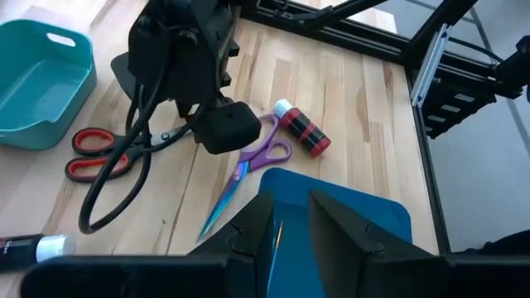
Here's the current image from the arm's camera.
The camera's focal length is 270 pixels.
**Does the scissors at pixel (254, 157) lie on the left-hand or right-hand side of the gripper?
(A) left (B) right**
(A) left

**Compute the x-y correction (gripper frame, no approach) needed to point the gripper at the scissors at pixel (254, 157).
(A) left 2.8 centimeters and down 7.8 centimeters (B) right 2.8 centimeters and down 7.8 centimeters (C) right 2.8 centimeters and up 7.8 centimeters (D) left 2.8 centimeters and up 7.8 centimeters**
(A) left 2.8 centimeters and down 7.8 centimeters

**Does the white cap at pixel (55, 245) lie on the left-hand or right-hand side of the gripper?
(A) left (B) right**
(A) left

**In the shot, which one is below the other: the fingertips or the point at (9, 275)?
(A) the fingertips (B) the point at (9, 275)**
(B) the point at (9, 275)

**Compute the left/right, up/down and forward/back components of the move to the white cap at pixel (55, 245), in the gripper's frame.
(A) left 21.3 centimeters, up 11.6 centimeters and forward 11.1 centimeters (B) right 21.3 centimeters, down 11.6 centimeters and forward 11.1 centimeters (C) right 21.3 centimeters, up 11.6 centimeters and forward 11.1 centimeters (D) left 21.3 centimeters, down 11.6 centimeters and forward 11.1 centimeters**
(D) left 21.3 centimeters, down 11.6 centimeters and forward 11.1 centimeters

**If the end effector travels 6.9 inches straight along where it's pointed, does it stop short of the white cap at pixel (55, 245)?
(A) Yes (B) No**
(B) No

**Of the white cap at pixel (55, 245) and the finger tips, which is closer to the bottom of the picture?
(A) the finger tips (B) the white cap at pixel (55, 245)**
(B) the white cap at pixel (55, 245)

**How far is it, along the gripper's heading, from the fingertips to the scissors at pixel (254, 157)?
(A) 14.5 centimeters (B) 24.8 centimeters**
(B) 24.8 centimeters

